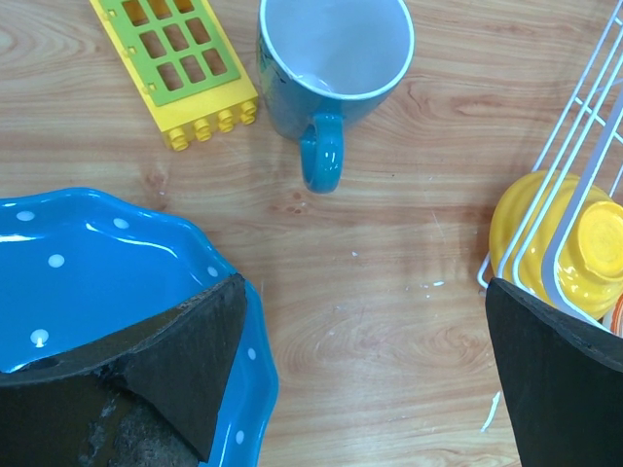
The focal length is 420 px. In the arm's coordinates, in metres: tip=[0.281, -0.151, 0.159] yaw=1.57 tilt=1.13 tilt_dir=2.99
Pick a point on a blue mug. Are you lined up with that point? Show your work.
Blue mug: pixel (335, 44)
Where the gripper would land, going straight down: (298, 306)
Gap right in the picture ≈ 0.007 m
Gap up in the picture ≈ 0.168 m
Picture right, in the arm's axes = (cos(yaw), sin(yaw)) = (cos(1.57), sin(1.57)) = (0.001, 1.000)
Picture up, in the arm's axes = (-sin(yaw), cos(yaw)) = (-1.000, 0.001)
Move = gap right × picture right + gap up × picture up = 0.007 × (0.001, 1.000) + 0.168 × (-1.000, 0.001) = (-0.168, 0.007) m
New position = tip + move = (0.281, -0.151) + (-0.168, 0.007) = (0.113, -0.144) m
Length of the move = √((-0.168)² + 0.007²) = 0.168 m
Lined up (within 0.02 m)? 0.168 ≥ 0.02, so no
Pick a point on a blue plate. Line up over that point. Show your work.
Blue plate: pixel (74, 263)
Where the gripper would land, going straight down: (298, 306)
Gap right in the picture ≈ -0.123 m
Gap up in the picture ≈ 0.016 m
Picture right, in the arm's axes = (cos(yaw), sin(yaw)) = (cos(1.57), sin(1.57)) = (0.001, 1.000)
Picture up, in the arm's axes = (-sin(yaw), cos(yaw)) = (-1.000, 0.001)
Move = gap right × picture right + gap up × picture up = -0.123 × (0.001, 1.000) + 0.016 × (-1.000, 0.001) = (-0.016, -0.123) m
New position = tip + move = (0.281, -0.151) + (-0.016, -0.123) = (0.265, -0.274) m
Length of the move = √((-0.016)² + (-0.123)²) = 0.124 m
Lined up to begin with (within 0.02 m)? 0.124 ≥ 0.02, so no
